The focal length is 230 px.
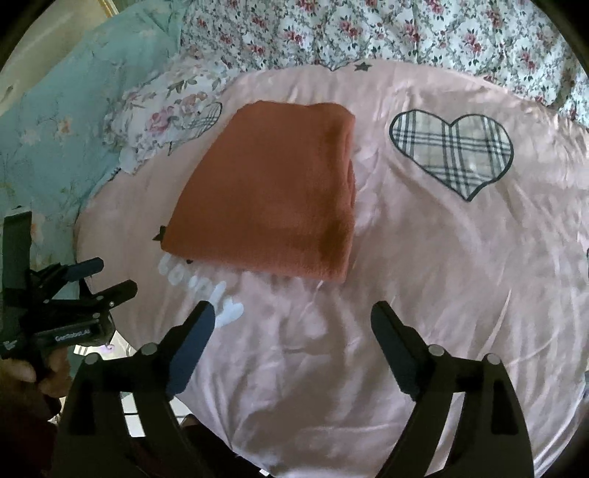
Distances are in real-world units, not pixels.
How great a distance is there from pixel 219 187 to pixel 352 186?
0.164 m

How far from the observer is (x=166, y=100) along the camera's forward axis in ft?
1.634

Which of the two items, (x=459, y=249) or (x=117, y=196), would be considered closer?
(x=459, y=249)

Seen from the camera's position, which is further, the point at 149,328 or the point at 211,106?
the point at 211,106

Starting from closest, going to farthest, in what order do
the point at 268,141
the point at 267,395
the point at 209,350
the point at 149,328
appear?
the point at 267,395
the point at 209,350
the point at 149,328
the point at 268,141

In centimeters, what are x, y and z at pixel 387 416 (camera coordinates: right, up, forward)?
(7.2, -13.2, 12.0)

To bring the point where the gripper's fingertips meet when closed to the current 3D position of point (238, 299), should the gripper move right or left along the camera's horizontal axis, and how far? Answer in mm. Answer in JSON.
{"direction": "left", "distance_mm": 59}

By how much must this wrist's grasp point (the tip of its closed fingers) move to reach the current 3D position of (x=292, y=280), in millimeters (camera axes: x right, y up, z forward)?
(-1, -3, 99)

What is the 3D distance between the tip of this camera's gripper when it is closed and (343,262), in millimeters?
71

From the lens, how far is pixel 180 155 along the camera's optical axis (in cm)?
45.5

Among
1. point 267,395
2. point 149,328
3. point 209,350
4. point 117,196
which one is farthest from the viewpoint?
point 117,196

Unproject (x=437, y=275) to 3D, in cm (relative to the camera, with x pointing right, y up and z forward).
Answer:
(12.9, -3.0, 17.0)

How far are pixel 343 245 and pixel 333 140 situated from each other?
14.8 centimetres

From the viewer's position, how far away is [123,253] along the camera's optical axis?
1.097 ft

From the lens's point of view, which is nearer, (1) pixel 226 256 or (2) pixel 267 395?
(2) pixel 267 395

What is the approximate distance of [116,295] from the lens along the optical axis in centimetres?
15.7

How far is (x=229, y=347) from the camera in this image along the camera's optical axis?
206mm

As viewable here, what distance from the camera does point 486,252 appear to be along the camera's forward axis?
0.157 meters

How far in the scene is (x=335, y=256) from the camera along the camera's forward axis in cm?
18.9

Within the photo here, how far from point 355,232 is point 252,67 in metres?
0.638

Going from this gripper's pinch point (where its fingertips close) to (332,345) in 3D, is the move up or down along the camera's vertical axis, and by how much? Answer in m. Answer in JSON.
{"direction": "down", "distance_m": 0.053}

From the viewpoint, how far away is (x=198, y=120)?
52.6cm

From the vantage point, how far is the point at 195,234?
258 millimetres

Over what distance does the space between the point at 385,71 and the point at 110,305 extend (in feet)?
1.929

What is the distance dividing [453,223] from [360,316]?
0.446 ft

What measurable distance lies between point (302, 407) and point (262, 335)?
81 mm

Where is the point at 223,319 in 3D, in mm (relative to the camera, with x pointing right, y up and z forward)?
(-73, -83, 223)
